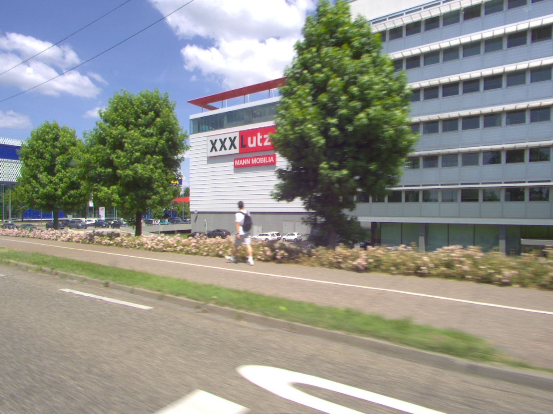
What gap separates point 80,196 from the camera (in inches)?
1003

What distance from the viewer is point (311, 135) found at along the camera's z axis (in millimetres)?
8487

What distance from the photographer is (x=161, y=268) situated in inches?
362

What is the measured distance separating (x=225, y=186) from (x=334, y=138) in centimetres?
6556

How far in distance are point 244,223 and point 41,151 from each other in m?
22.0

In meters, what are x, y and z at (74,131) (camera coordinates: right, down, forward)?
(-15.20, -5.50, 25.98)

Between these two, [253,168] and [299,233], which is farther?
[253,168]

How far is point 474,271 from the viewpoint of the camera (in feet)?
22.5

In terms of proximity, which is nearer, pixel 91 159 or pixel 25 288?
pixel 25 288

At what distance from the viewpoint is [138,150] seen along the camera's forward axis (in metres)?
16.0

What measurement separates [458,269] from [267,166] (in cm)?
6061

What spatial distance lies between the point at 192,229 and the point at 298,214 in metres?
28.6

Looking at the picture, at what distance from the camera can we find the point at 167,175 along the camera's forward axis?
18260 millimetres

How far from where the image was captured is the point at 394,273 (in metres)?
7.78

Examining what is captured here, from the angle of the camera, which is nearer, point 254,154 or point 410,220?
point 410,220

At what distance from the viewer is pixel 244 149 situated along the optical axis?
69.4 m

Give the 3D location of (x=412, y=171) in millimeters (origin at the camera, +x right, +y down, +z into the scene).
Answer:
(14426, -3590, 35623)

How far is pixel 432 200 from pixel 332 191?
2815 cm

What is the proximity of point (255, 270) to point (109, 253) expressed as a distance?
7.29 m

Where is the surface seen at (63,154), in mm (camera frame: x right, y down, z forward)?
(-15417, -3666, 24920)

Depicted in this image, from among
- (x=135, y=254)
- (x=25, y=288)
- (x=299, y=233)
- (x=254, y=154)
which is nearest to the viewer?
(x=25, y=288)

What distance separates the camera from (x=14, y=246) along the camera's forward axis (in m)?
15.9

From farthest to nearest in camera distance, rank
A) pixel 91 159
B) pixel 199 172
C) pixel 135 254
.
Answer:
pixel 199 172, pixel 91 159, pixel 135 254
